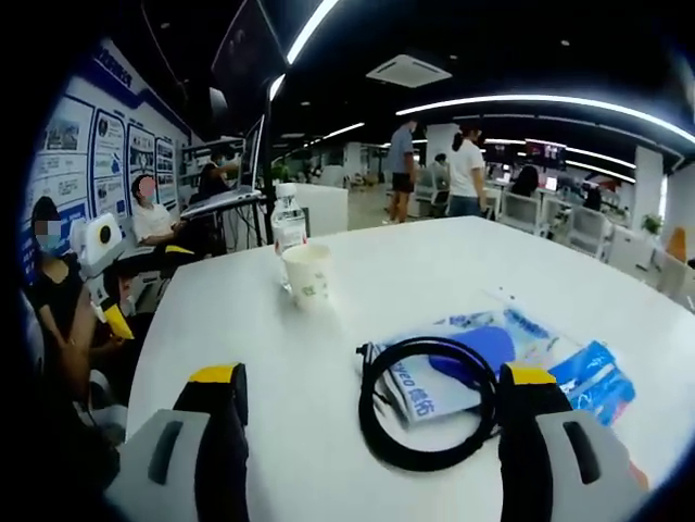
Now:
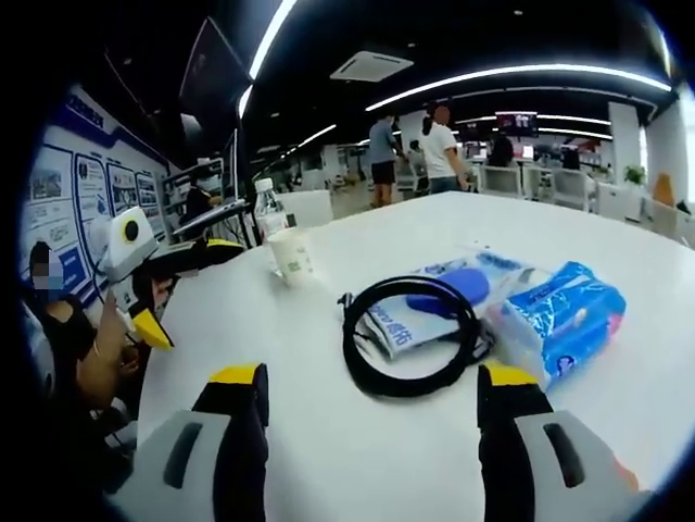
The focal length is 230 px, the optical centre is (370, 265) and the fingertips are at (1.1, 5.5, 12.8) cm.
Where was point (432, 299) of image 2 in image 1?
[456, 363]
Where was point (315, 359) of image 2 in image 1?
[326, 411]
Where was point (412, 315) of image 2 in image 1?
[434, 379]
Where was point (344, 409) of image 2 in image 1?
[357, 475]
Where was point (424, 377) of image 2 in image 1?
[442, 453]
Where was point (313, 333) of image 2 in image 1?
[323, 374]
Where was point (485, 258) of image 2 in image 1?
[512, 316]
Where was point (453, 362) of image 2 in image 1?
[473, 438]
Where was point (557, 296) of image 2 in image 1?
[585, 396]
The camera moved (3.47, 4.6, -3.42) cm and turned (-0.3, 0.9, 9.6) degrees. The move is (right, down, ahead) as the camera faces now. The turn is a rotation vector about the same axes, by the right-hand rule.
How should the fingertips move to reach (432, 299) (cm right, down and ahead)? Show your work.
Match in image 1: (456, 363)
Lens distortion: too large to triangulate
Estimated depth ≈ 24.4 cm
Right of the camera ≈ 6.9 cm
Down from the camera ≈ 3.8 cm
Offset = (right, down, depth) - fingertips = (6.9, 3.8, 24.4) - (1.1, 5.5, 12.8) = (5.8, -1.7, 11.6) cm
Between the fingers? no
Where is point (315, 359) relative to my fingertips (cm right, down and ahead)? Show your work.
Match in image 1: (326, 411)
Lens distortion: too large to triangulate
Estimated depth ≈ 22.1 cm
Right of the camera ≈ -5.7 cm
Down from the camera ≈ 9.8 cm
Offset = (right, down, depth) - fingertips = (-5.7, 9.8, 22.1) - (1.1, 5.5, 12.8) = (-6.8, 4.3, 9.3) cm
Between the fingers? no
